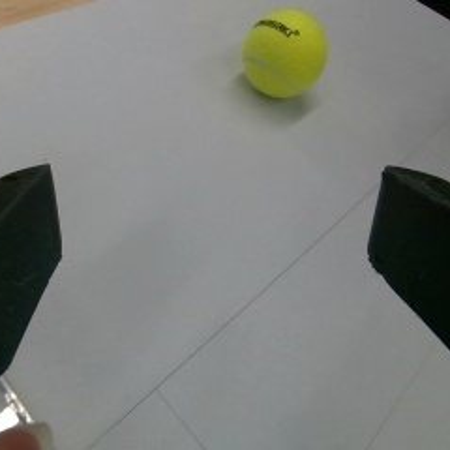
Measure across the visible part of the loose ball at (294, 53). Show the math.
True span ≈ 6.4 cm
Opposite edges: (242, 53), (327, 53)
Span in the image = 327 − 242 = 85 px
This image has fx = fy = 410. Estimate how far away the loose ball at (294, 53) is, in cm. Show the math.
Depth = focal length × true span ÷ span in the image = 410 × 6.4 ÷ 85 = 30.9 cm
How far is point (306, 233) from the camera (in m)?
0.27
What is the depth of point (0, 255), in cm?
7.6
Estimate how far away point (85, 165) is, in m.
0.27
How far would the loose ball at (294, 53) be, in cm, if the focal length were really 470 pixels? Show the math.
Depth = focal length × true span ÷ span in the image = 470 × 6.4 ÷ 85 = 35.4 cm
